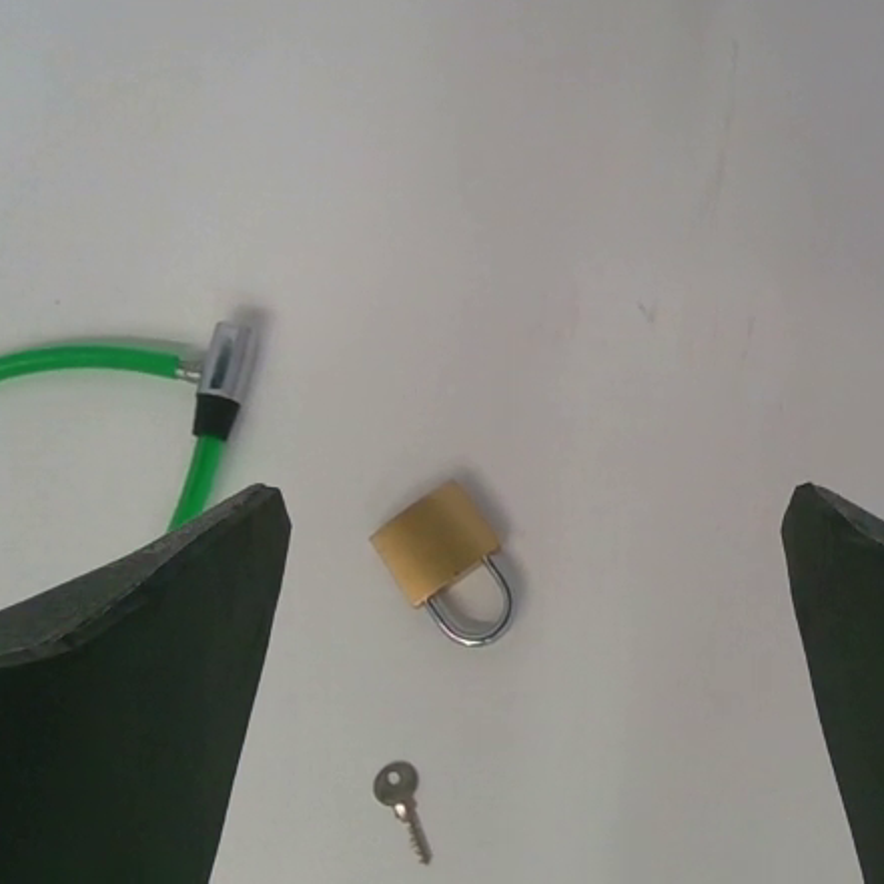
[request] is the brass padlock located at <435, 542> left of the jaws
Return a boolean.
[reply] True
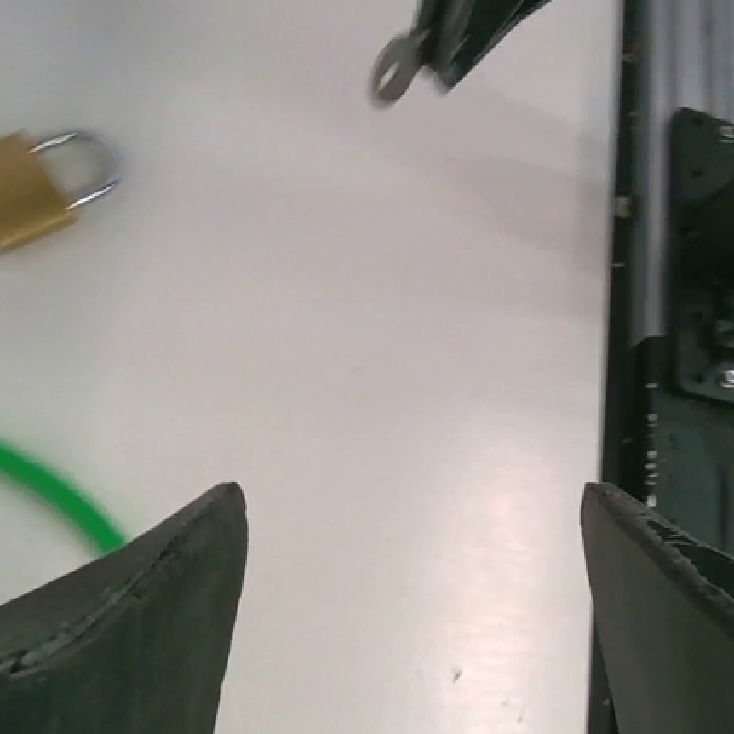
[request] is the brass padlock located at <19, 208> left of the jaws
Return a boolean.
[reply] True
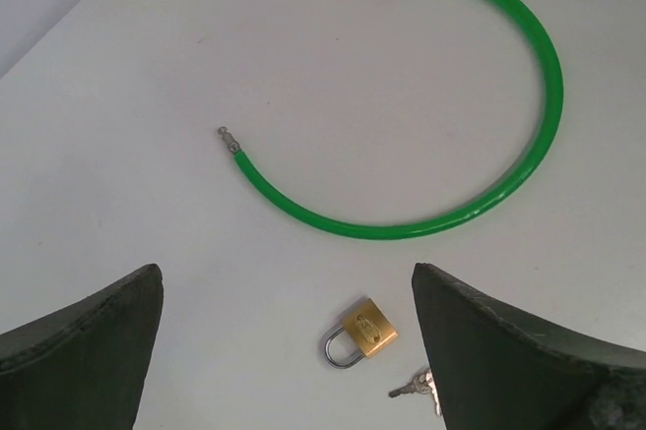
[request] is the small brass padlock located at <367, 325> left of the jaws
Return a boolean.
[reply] False
